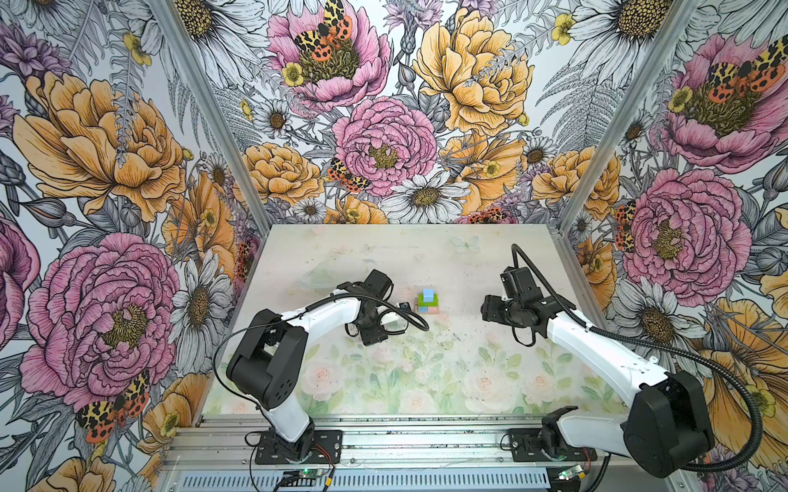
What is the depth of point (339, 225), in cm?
124.9
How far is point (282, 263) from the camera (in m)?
1.117
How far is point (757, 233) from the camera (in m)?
0.603
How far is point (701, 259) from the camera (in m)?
0.712
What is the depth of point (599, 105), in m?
0.922
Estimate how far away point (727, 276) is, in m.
0.655
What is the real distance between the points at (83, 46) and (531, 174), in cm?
115.4
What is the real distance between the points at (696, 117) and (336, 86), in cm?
88.7
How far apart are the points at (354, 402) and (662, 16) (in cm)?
123.1
